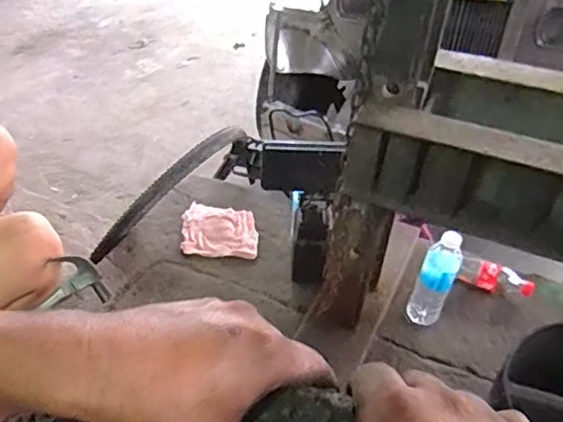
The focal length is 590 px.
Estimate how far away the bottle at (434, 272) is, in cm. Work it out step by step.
Edges: (456, 231), (416, 324)
Real size ≈ 19.4 cm
Size in the image = sqrt((456 - 416)^2 + (324 - 231)^2) = 101 px
Distance = focal length * real size / size in the image = 590 * 19.4 / 101 = 113.3 cm
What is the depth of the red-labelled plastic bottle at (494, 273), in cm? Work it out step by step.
Edges: (462, 267), (533, 292)
Real size ≈ 15.9 cm
Size in the image = sqrt((533 - 462)^2 + (292 - 267)^2) = 75 px
Distance = focal length * real size / size in the image = 590 * 15.9 / 75 = 125.1 cm
